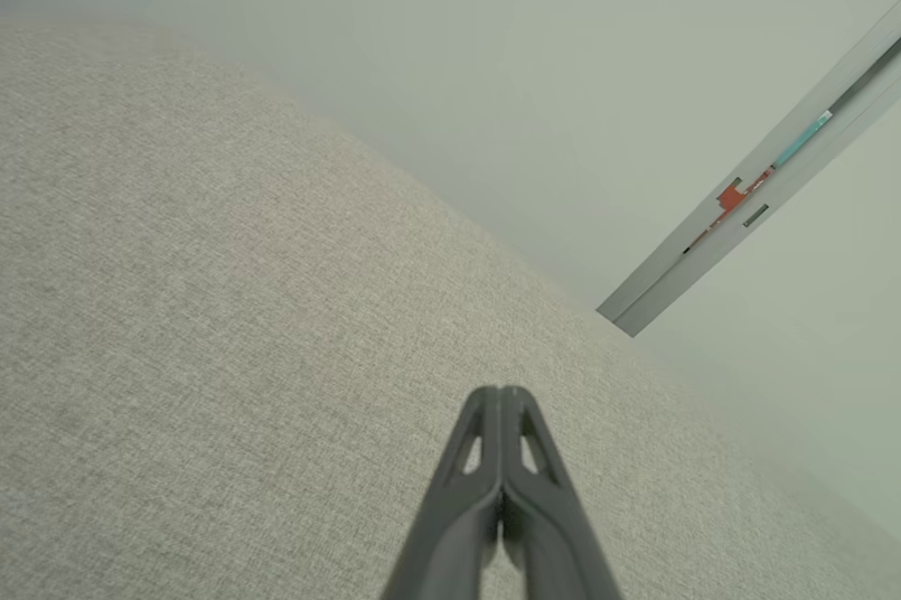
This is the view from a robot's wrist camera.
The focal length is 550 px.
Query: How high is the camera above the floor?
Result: 0.173 m
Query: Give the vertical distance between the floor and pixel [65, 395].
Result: 0.000 m
